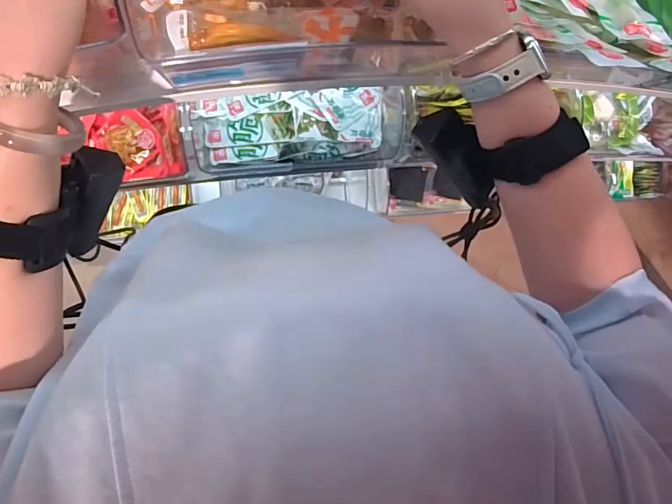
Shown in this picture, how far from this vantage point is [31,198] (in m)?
0.208

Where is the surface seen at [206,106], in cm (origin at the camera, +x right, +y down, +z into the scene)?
(-15.7, -18.3, 58.0)

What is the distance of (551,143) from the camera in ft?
0.862

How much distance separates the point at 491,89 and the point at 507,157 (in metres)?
0.047

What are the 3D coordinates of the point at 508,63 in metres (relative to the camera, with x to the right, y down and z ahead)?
(0.097, -0.100, 0.242)

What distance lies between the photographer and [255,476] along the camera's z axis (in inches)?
6.49

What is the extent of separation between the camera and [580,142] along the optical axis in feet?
0.862

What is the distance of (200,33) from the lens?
0.304 meters

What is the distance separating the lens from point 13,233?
0.210 m

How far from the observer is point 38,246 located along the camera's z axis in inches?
8.86

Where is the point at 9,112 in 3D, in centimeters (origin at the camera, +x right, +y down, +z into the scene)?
(-14.5, -6.5, 18.0)

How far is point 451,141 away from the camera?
300 mm

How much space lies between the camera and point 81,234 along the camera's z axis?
0.900ft
